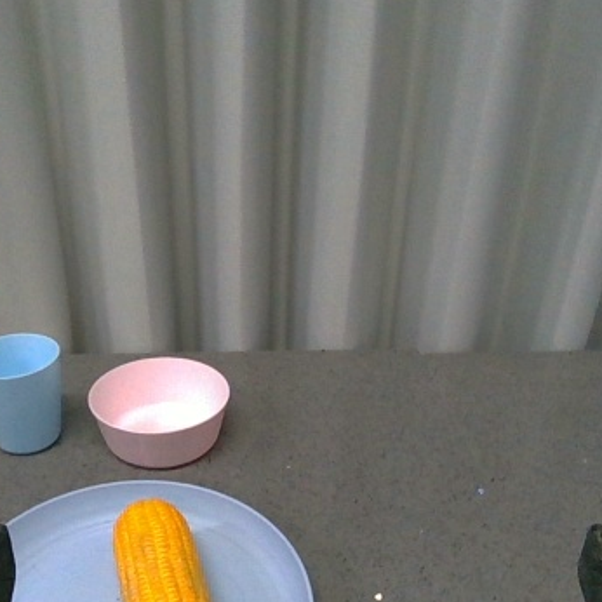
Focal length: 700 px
(1) In the camera frame, which vertical direction should the end effector take to reach the corn: down or up?
Solution: down
(2) The corn left of the hand?
Solution: yes
(3) Moving forward 40 centimetres, would the gripper's fingertips go farther than the corn?
Solution: yes
